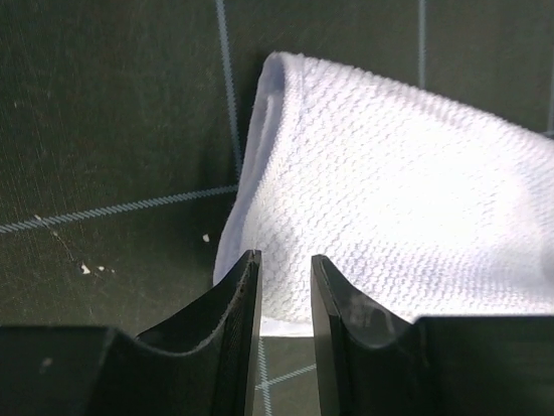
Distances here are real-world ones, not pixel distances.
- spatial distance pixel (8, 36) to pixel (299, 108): 104 millimetres
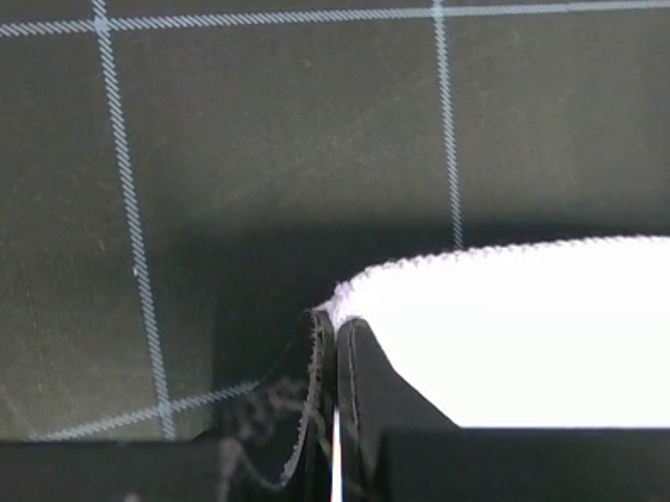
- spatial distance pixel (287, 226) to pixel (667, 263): 135 millimetres
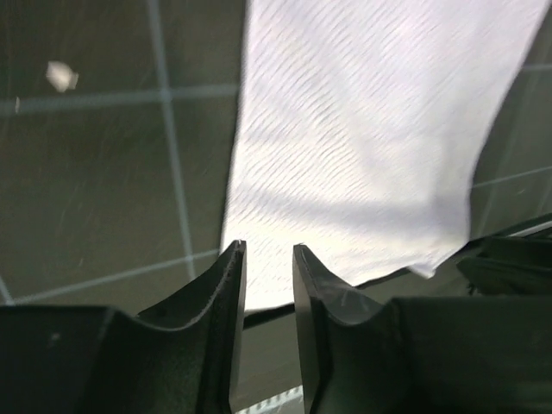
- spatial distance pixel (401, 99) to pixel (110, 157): 200 millimetres
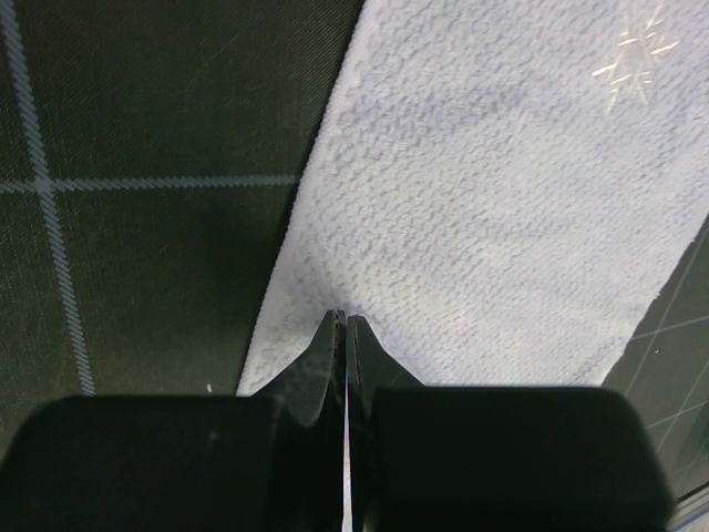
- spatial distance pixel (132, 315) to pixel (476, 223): 126 millimetres
